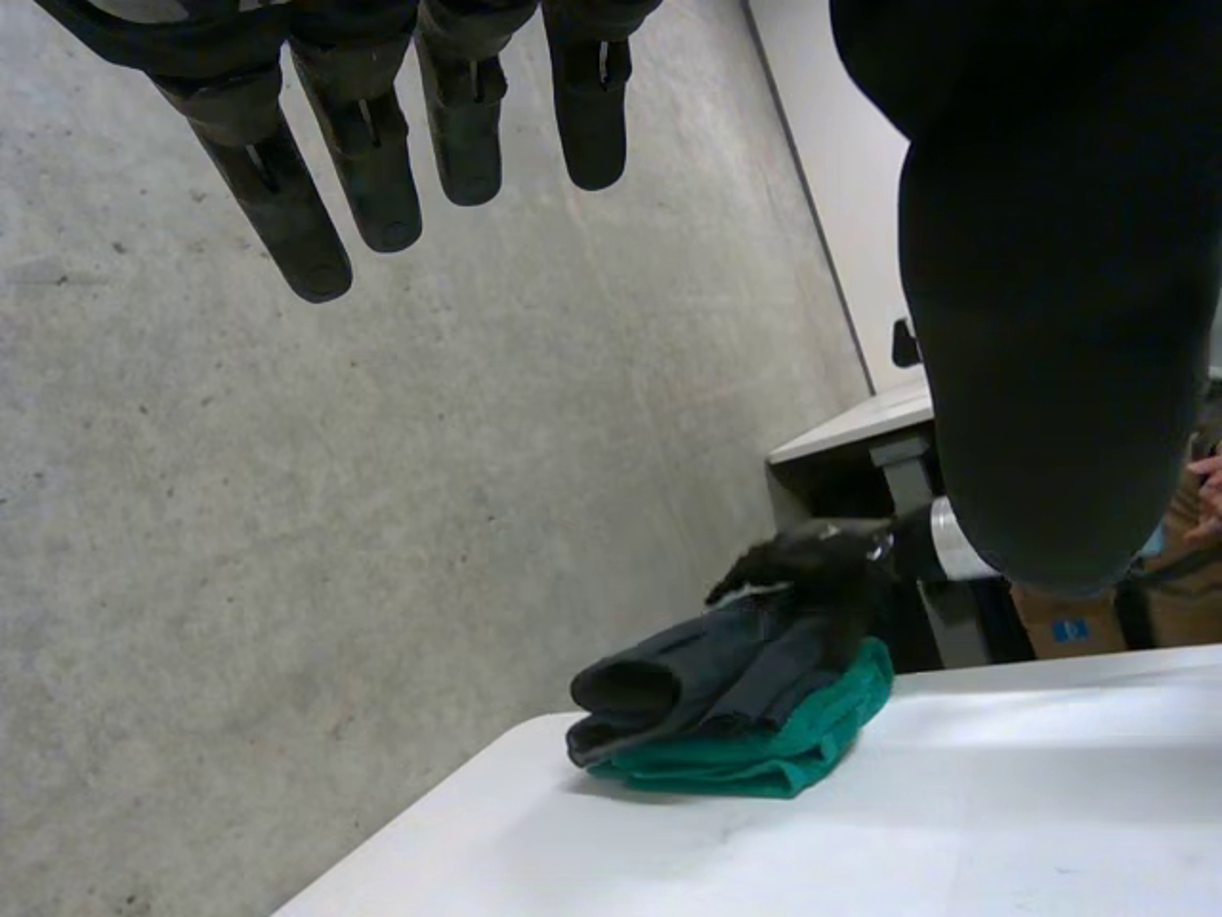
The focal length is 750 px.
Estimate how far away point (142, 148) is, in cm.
70.9
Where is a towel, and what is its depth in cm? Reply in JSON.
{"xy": [760, 763], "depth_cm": 53.7}
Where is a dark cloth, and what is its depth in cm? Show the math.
Location: (732, 669)
Edges: (574, 698), (855, 645)
Size in pixels = √((855 − 574)² + (698 − 645)²) = 286 px
True size ≈ 23.8 cm
Distance = focal length × true size / size in pixels = 750 × 23.8 / 286 = 62.4 cm
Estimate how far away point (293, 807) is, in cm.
66.9
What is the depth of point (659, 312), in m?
1.474
